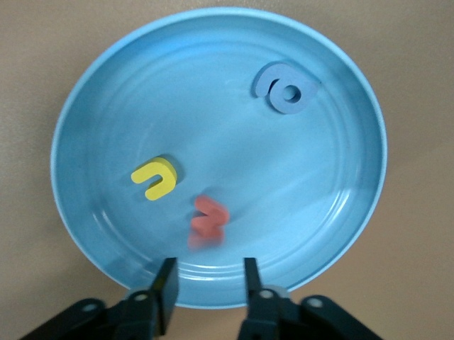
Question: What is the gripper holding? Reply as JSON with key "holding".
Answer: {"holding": null}

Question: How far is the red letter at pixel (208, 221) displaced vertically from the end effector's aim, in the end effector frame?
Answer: up 0.021 meters

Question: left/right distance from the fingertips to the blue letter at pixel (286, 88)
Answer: right 0.044 meters

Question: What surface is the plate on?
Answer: A plain tan surface

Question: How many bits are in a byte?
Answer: Eight bits

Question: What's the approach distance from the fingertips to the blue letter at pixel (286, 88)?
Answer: about 0.007 meters

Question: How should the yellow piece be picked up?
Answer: Grip it gently by its opposite outer edges and lift it straight up.

